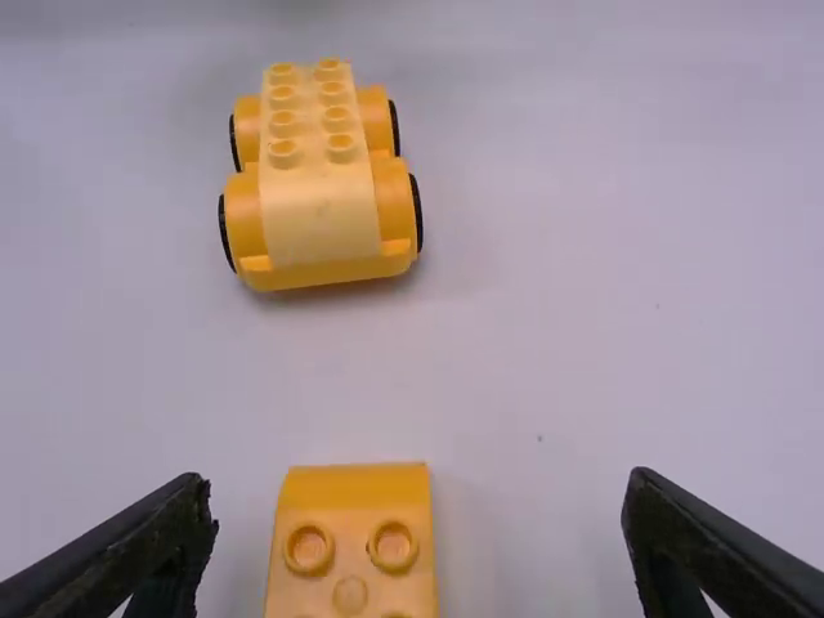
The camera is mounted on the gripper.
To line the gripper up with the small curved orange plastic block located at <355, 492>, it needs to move 12 mm left.
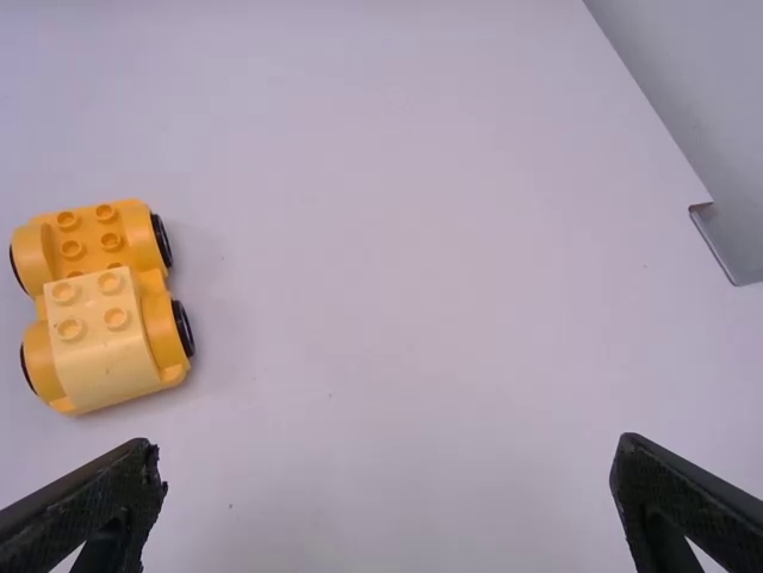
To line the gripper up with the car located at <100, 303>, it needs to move 112 mm left.
